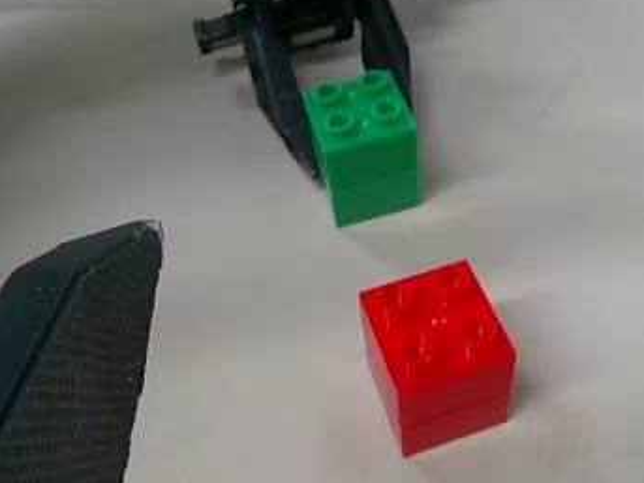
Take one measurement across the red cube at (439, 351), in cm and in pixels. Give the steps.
True size ≈ 4.4 cm
Edge pixels: (414, 276), (468, 433)
Size in pixels = √((468 - 414)² + (433 - 276)²) = 166 px
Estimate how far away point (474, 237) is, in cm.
24.5
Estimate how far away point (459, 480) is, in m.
0.188
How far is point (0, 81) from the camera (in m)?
0.324
